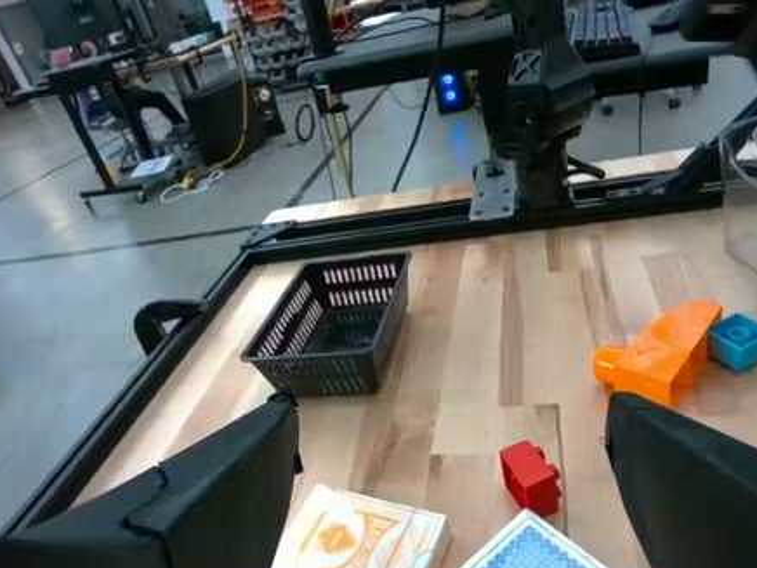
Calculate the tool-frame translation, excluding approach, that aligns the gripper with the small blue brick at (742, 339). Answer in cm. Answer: 21.5 right / 8.7 down
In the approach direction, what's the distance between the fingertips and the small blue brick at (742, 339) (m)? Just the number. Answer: 0.253
